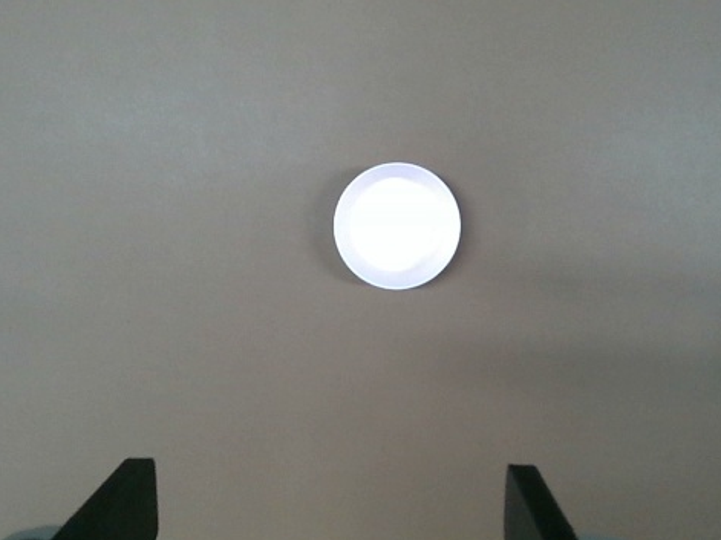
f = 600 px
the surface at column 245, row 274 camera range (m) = 0.618
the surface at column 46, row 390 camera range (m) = 0.644
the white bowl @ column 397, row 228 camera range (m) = 0.599
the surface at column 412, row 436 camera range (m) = 0.629
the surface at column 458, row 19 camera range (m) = 0.576
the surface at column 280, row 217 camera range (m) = 0.609
